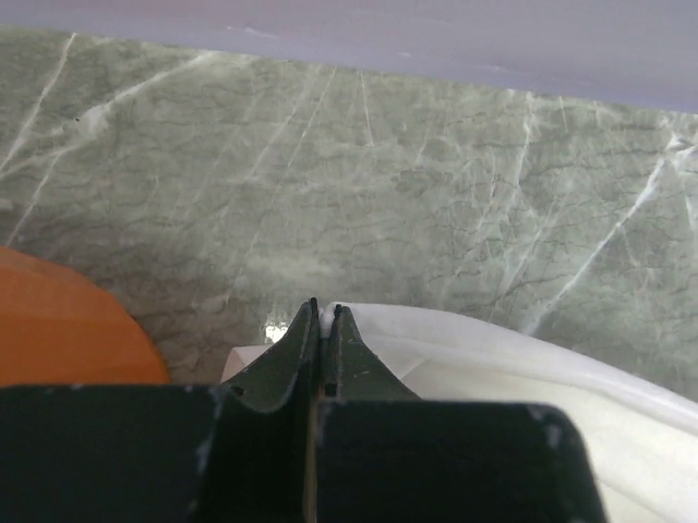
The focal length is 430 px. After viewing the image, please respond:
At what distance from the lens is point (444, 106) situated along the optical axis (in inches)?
8.21

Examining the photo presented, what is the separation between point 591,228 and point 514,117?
0.066 m

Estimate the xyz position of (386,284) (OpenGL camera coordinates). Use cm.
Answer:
(1.8, -0.9, -19.3)

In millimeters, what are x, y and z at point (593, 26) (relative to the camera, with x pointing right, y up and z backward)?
(124, 120, -212)

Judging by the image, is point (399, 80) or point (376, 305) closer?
point (376, 305)

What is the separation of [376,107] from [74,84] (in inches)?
5.69

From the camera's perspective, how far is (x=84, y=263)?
7.40 inches

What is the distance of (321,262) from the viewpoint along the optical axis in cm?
19.3

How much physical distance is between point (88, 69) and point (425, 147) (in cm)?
16.6

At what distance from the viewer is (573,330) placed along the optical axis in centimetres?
19.4

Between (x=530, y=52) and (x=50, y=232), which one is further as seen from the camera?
(x=530, y=52)

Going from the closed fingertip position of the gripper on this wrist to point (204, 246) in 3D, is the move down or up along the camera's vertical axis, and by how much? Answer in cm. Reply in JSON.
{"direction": "up", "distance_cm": 2.6}

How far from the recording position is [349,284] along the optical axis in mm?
192

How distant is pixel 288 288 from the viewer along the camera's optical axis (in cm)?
19.1

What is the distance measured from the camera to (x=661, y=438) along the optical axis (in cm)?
18.2

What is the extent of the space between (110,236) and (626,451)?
24.5 centimetres

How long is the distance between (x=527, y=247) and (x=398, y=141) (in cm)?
7.9

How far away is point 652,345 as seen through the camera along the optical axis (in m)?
0.195

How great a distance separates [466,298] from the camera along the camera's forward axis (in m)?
0.194

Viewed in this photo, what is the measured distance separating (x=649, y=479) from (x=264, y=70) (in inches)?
9.98

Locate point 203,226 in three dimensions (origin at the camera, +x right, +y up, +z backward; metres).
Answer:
(-0.065, 0.017, -0.193)

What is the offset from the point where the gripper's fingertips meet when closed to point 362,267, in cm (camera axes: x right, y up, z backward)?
(1.3, 1.6, -4.5)

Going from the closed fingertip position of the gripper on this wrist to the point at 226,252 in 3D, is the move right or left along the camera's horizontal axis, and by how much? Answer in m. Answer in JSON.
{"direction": "left", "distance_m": 0.049}

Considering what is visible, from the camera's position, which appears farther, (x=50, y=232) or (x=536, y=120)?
(x=536, y=120)

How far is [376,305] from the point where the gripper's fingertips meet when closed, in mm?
42
